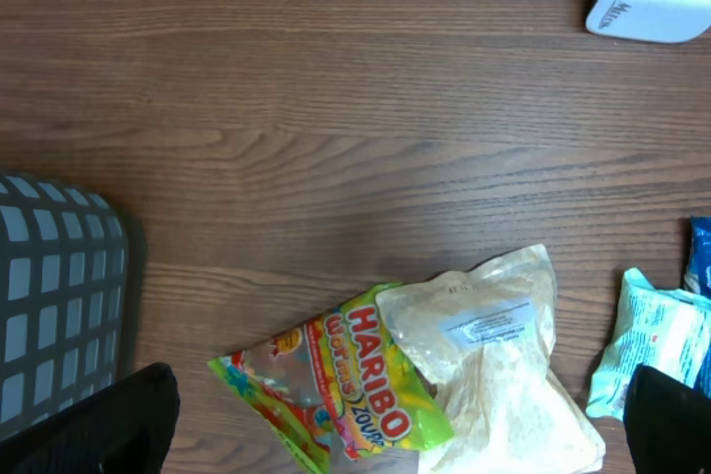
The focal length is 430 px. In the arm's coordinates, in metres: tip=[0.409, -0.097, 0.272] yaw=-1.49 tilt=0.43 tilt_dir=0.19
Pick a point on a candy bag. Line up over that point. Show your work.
Candy bag: pixel (325, 379)
Spot straight below the gripper: (412, 270)
Error right in the picture ~ -0.066 m
Error up in the picture ~ -0.080 m
Picture right, in the arm's axes = (cos(yaw), sin(yaw)) = (cos(-1.49), sin(-1.49)) = (0.081, -0.997)
Picture up, in the arm's axes = (-sin(yaw), cos(yaw)) = (0.997, 0.081)
Move = error right * picture right + error up * picture up = -0.066 * (0.081, -0.997) + (-0.080) * (0.997, 0.081) = (-0.085, 0.059) m
Target = tip + move = (0.409, -0.097) + (-0.085, 0.059) = (0.324, -0.038) m
Distance to move = sqrt((-0.085)**2 + 0.059**2) = 0.103 m
Lined up before the move (within 0.02 m)? 0.103 >= 0.02, so no
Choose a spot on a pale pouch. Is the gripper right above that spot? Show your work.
Pale pouch: pixel (668, 320)
Spot straight below the gripper: (412, 270)
Error right in the picture ~ 0.195 m
Error up in the picture ~ -0.032 m
Picture right, in the arm's axes = (cos(yaw), sin(yaw)) = (cos(-1.49), sin(-1.49)) = (0.081, -0.997)
Picture up, in the arm's axes = (-sin(yaw), cos(yaw)) = (0.997, 0.081)
Move = error right * picture right + error up * picture up = 0.195 * (0.081, -0.997) + (-0.032) * (0.997, 0.081) = (-0.016, -0.197) m
Target = tip + move = (0.409, -0.097) + (-0.016, -0.197) = (0.393, -0.294) m
Distance to move = sqrt((-0.016)**2 + (-0.197)**2) = 0.198 m
Lined up (within 0.02 m)? 0.198 >= 0.02, so no
